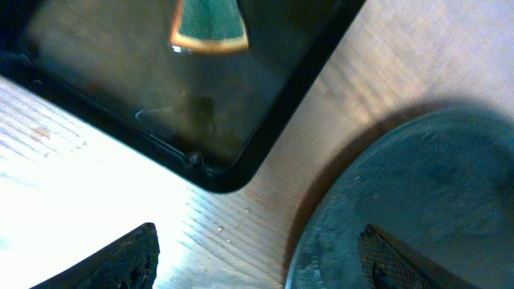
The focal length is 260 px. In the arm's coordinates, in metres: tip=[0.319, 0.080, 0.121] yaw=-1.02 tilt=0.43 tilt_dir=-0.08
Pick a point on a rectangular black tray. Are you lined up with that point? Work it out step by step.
Rectangular black tray: at (222, 180)
Going straight down, the gripper lands at: (218, 169)
Error right in the image ≈ 0.002 m
Error up in the image ≈ -0.006 m
Image right, in the arm's axes = (cos(yaw), sin(yaw)) = (cos(-1.02), sin(-1.02)) = (0.523, -0.852)
Image up, in the arm's axes = (-sin(yaw), cos(yaw)) = (0.852, 0.523)
Move = error right × image right + error up × image up = 0.002 × (0.523, -0.852) + (-0.006) × (0.852, 0.523) = (-0.004, -0.005) m
Goal = tip + move = (0.319, 0.080) + (-0.004, -0.005) = (0.315, 0.075) m
Distance to move = √((-0.004)² + (-0.005)²) = 0.006 m
Lined up (within 0.02 m)? 0.006 < 0.02, so yes
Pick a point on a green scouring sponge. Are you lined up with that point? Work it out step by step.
Green scouring sponge: at (207, 27)
Going straight down, the gripper lands at: (218, 169)
Error right in the image ≈ -0.010 m
Error up in the image ≈ 0.102 m
Image right, in the arm's axes = (cos(yaw), sin(yaw)) = (cos(-1.02), sin(-1.02)) = (0.523, -0.852)
Image up, in the arm's axes = (-sin(yaw), cos(yaw)) = (0.852, 0.523)
Move = error right × image right + error up × image up = -0.010 × (0.523, -0.852) + 0.102 × (0.852, 0.523) = (0.082, 0.062) m
Goal = tip + move = (0.319, 0.080) + (0.082, 0.062) = (0.401, 0.142) m
Distance to move = √(0.082² + 0.062²) = 0.103 m
Lined up (within 0.02 m)? 0.103 ≥ 0.02, so no
